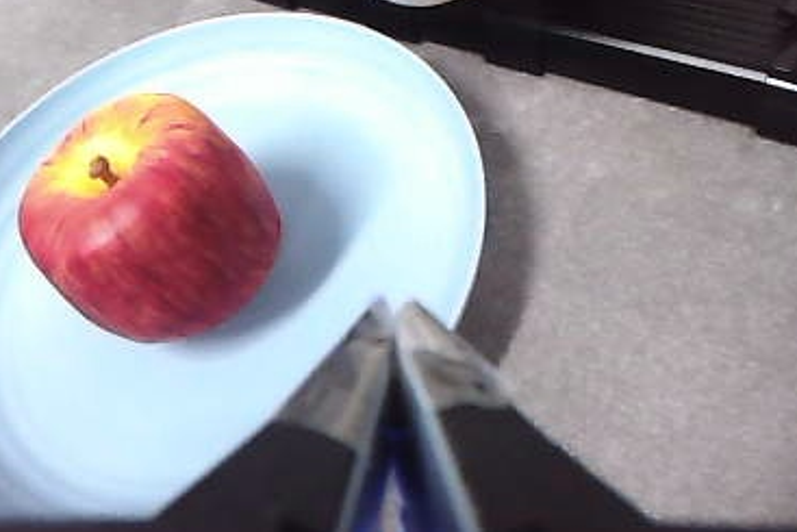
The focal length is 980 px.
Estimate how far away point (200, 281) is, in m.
0.273
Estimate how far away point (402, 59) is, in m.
0.344
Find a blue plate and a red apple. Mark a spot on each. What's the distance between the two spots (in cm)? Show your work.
Blue plate: at (38, 415), depth ≈ 30.8 cm
Red apple: at (148, 216), depth ≈ 25.7 cm
Offset across the image ≈ 8.1 cm
Depth offset = 30.8 − 25.7 = 5.1 cm
Distance = √(offset across the image² + depth offset²) = √(8.1² + 5.1²) = 9.6 cm
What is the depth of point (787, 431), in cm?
25.8
